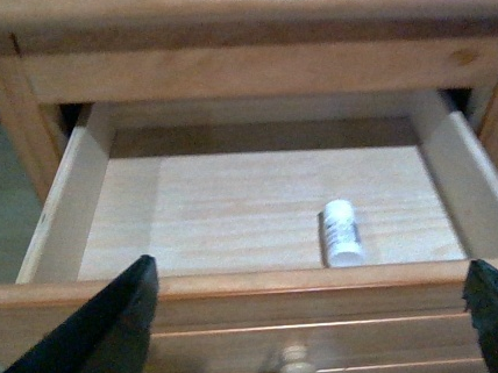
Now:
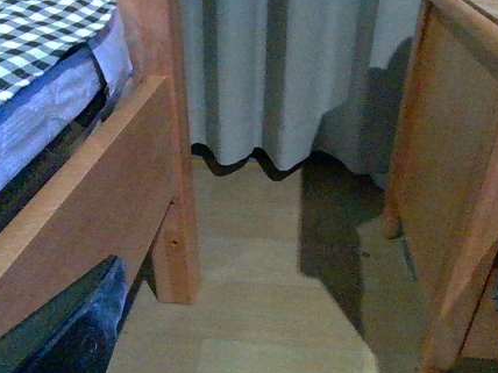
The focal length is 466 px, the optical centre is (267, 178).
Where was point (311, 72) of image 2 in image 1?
hidden
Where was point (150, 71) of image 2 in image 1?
hidden
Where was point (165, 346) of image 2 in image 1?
hidden
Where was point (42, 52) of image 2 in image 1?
out of view
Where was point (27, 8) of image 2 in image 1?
out of view
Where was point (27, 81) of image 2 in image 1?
out of view
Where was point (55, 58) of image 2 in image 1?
out of view
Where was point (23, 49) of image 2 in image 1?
out of view
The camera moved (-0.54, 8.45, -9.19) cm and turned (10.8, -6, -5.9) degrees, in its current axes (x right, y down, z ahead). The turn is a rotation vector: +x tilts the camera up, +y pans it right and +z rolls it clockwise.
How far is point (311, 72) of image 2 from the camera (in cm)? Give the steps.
In image 1: hidden, so can't triangulate
Estimated depth ≈ 93.7 cm
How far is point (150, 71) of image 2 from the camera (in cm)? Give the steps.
In image 1: hidden, so can't triangulate
Estimated depth ≈ 52.7 cm
